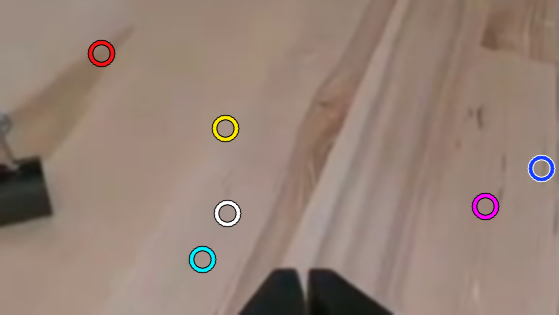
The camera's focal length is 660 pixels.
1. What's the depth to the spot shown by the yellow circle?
Its depth is about 25.2 cm.
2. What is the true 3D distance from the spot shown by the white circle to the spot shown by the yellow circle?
About 4.2 cm, straight-line.
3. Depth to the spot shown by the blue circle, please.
Somewhere near 25.3 cm.
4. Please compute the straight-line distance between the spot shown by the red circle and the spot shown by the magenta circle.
Somewhere around 16.5 cm.
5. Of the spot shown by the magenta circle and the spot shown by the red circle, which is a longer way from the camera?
The spot shown by the red circle, I'd say.
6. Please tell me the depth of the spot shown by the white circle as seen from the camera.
I'd say 22.3 cm.
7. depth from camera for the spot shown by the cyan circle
Its depth is about 20.8 cm.
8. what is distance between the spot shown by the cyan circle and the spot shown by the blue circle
Somewhere around 13.4 cm.
